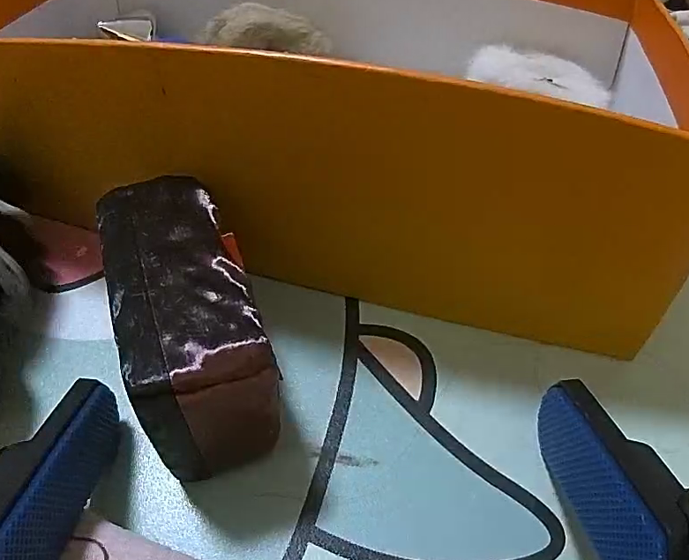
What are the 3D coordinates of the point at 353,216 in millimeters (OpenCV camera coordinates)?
(2, -14, 117)

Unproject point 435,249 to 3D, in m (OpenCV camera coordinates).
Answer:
(0.020, -0.007, 0.117)

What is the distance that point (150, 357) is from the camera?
85mm

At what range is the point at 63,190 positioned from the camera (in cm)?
14.3

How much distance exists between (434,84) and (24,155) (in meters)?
0.119

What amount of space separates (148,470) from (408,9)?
0.609ft

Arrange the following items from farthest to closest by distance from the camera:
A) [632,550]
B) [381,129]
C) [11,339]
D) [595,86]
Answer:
1. [595,86]
2. [11,339]
3. [381,129]
4. [632,550]

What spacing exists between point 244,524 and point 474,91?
9.0 centimetres

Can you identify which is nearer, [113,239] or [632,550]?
[632,550]

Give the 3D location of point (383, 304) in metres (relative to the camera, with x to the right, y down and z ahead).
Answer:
(0.010, 0.006, 0.137)

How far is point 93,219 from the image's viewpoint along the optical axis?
0.149 metres

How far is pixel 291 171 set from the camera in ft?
0.366

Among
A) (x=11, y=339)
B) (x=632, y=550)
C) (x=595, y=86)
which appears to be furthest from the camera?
(x=595, y=86)

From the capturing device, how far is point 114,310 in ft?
0.301

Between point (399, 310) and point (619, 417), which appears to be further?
point (399, 310)

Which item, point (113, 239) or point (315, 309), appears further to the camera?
point (315, 309)

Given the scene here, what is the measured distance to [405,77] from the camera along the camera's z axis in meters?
0.088

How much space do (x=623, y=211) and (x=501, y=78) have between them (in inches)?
4.01

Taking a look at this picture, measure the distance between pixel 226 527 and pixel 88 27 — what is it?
22.2 cm

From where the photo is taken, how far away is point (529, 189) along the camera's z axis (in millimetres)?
97

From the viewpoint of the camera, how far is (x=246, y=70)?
0.095 m

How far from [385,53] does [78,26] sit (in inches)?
5.50

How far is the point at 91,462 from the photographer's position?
92mm
